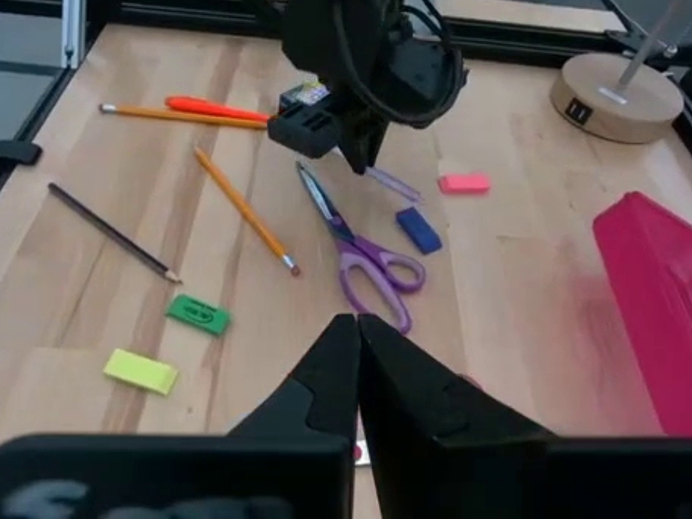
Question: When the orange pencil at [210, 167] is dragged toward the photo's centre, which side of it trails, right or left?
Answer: left

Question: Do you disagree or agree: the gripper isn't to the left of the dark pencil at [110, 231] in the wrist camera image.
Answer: agree

